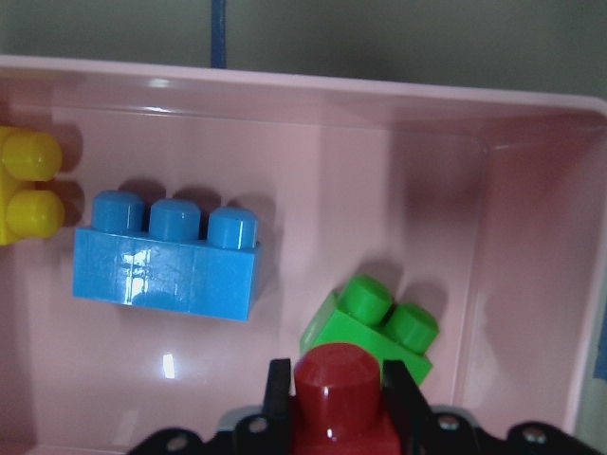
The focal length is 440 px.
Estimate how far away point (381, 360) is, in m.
0.236
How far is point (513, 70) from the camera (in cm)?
24.3
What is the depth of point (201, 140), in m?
0.251
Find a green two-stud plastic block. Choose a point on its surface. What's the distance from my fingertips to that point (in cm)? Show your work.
Where the fingertips would meet: at (338, 387), depth ≈ 16.0 cm
Green two-stud plastic block: at (361, 317), depth ≈ 23.6 cm
Forward = object depth - fingertip depth = 23.6 - 16.0 = 7.6 cm
Right of the fingertips ≈ 1.8 cm
Down from the fingertips ≈ -1.1 cm
Distance = √(forward² + right² + down²) = √(7.6² + 1.8² + (-1.1)²) = 7.9 cm
